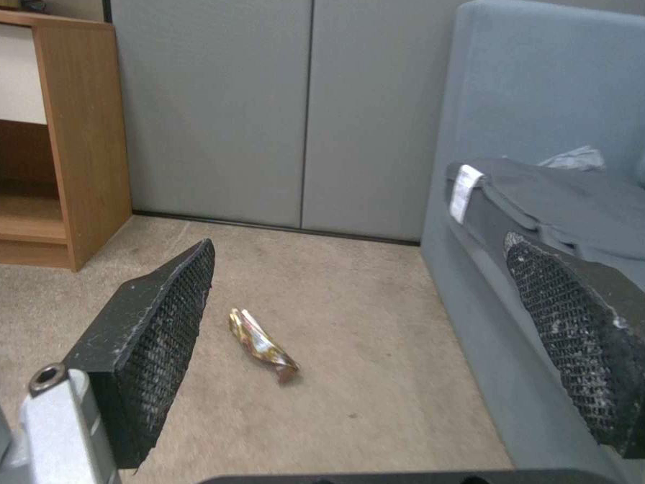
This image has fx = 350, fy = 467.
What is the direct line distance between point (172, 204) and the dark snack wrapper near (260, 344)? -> 604 millimetres
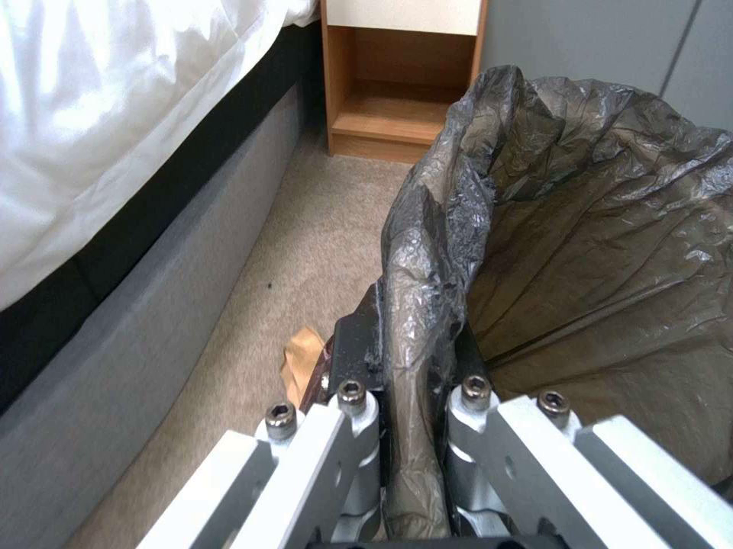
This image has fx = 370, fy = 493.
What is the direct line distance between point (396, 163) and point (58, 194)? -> 851 millimetres
